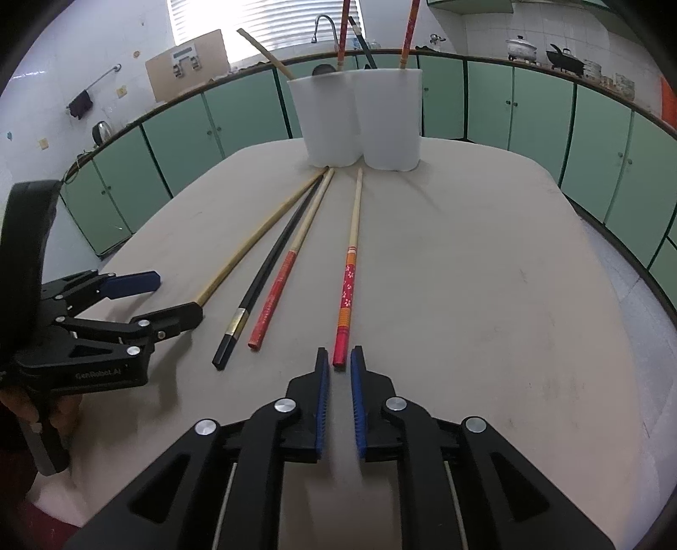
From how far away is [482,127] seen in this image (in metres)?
1.441

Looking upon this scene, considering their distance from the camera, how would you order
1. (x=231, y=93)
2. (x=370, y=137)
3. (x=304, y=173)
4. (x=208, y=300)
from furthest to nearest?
(x=231, y=93)
(x=304, y=173)
(x=370, y=137)
(x=208, y=300)

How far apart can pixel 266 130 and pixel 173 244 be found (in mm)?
1432

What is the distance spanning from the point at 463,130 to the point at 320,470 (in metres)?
2.281

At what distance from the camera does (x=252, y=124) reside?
4.159 ft

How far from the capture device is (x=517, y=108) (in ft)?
3.430

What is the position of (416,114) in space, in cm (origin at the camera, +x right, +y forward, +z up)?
(8.1, 21.9, 18.3)

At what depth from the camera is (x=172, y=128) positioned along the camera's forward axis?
1.096 metres

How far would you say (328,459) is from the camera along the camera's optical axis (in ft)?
0.310

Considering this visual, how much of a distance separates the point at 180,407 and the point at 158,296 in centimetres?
11.3

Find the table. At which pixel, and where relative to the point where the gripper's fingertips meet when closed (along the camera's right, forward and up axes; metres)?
(486,274), offset (0.096, 0.021, 0.046)

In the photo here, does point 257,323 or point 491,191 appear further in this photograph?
point 491,191

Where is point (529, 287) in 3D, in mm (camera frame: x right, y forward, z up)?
(125, 137, 1)

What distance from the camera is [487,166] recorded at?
266mm

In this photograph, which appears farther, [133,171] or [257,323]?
[133,171]

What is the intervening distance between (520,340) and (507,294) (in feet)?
0.110

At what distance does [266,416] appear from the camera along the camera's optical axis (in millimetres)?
70

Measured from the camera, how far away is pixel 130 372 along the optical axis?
86 mm
